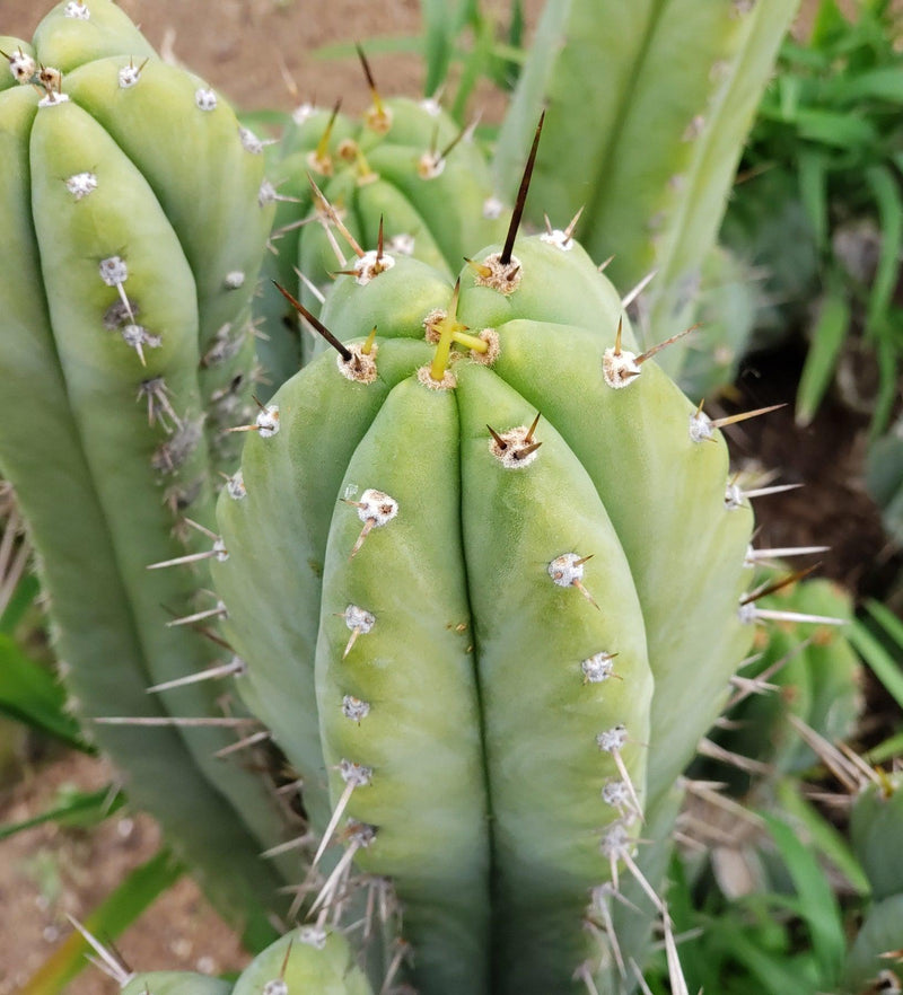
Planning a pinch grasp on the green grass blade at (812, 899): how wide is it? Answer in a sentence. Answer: The real-world width of the green grass blade at (812, 899) is close to 10 millimeters.
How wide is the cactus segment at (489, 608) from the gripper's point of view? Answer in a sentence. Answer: The width of the cactus segment at (489, 608) is 98 millimeters.
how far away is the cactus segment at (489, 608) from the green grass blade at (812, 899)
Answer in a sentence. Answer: The segment joining the green grass blade at (812, 899) and the cactus segment at (489, 608) has a length of 169 millimeters.
